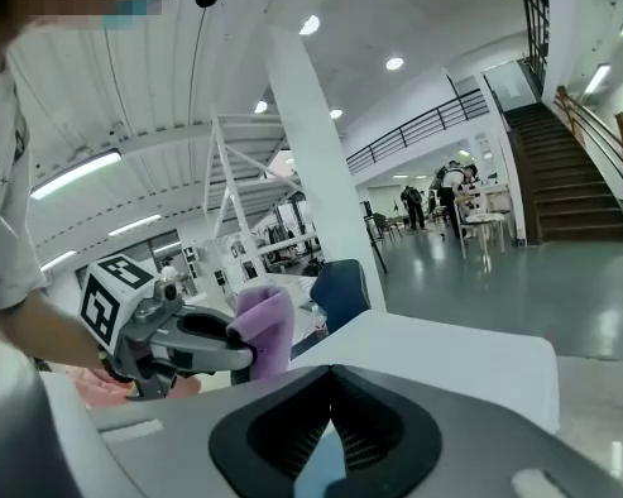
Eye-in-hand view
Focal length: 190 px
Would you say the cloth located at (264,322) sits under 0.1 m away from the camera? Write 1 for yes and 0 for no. 0
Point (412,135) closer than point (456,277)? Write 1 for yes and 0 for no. 0
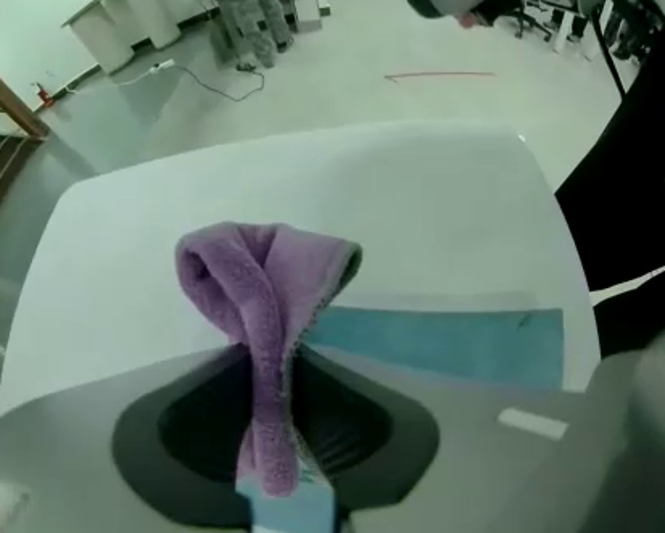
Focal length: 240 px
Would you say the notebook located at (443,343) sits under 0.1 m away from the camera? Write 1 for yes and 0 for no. 0
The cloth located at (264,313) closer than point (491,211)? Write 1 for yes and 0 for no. 1
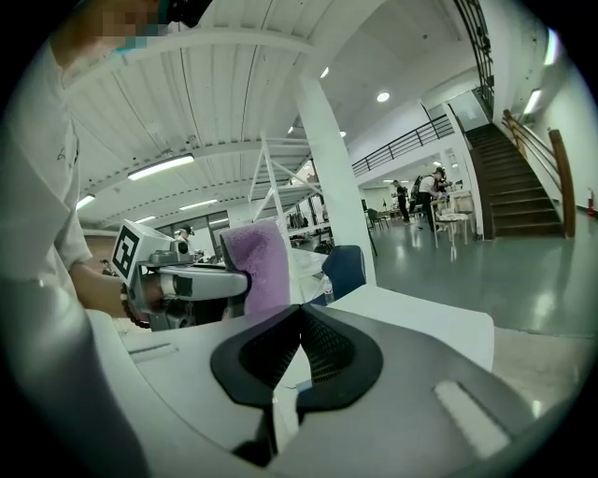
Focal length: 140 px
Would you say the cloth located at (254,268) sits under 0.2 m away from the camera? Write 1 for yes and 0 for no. 1
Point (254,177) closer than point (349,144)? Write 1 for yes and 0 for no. 1
